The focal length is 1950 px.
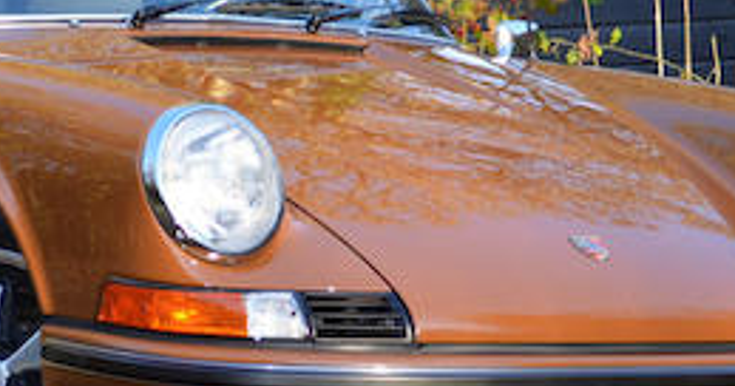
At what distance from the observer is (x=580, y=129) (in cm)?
400

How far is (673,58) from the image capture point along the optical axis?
12.9 m

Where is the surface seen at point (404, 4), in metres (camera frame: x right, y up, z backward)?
(0.09, 0.47, -4.89)

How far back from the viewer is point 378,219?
3356 mm

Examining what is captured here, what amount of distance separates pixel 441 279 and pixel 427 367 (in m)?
0.17

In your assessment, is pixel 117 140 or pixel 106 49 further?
pixel 106 49

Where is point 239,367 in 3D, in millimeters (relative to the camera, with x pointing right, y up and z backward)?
(-204, -279, -3126)

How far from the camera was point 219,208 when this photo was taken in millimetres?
3233

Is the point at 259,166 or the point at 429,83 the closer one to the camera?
the point at 259,166

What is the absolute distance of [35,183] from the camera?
338 cm

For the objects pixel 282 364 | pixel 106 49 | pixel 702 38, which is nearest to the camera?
pixel 282 364

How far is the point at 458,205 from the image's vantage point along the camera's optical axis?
3.48 metres

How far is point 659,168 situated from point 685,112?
0.40m

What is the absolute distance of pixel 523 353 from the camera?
3283 millimetres

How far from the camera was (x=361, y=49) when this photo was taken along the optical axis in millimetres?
4279

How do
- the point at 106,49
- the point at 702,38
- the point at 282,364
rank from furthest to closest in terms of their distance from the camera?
the point at 702,38 > the point at 106,49 > the point at 282,364

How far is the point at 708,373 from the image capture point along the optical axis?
338 centimetres

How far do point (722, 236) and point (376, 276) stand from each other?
80cm

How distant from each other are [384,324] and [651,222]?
0.68 metres

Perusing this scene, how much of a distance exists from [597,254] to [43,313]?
3.19 ft

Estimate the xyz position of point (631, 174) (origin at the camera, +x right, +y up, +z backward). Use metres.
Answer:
(0.51, 0.04, -3.84)

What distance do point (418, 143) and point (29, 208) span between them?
751mm

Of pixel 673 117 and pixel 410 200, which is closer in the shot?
pixel 410 200
